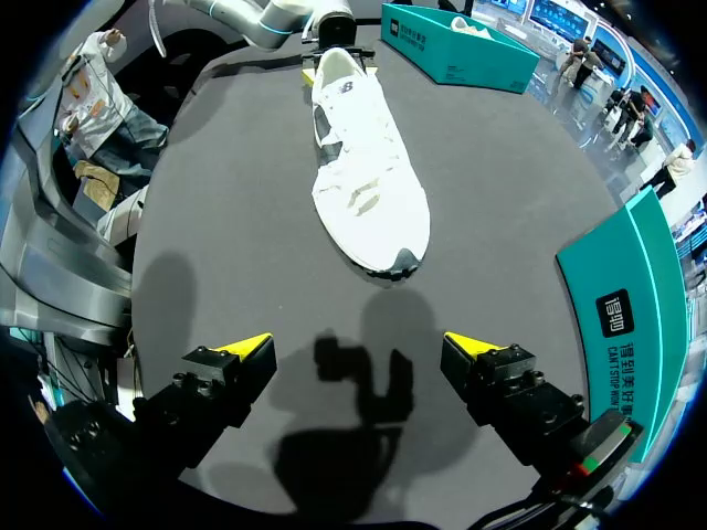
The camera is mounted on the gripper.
How far off is point column 306, row 130 from whoever took this picture? Answer: 321 millimeters
Checking: how far is point column 274, row 442 from my camera right now? Answer: 171 millimeters
Next: point column 328, row 215 or point column 479, row 208, which is closer to the camera? Answer: Point column 328, row 215
Range to point column 354, row 91? Answer: 209 millimeters
What's the distance to point column 402, row 385 from the camera position? Answer: 196 millimeters
Depth of point column 219, row 363 from the viewer? Answer: 63 millimeters
What's the 3D distance point column 219, row 363 to point column 479, row 208? Answer: 304 millimeters
